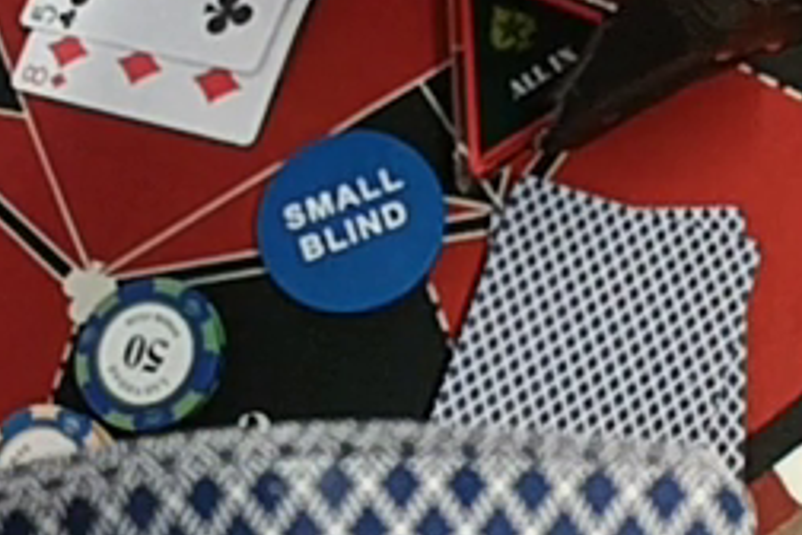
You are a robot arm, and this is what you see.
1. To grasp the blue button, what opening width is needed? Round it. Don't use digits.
Two inches.
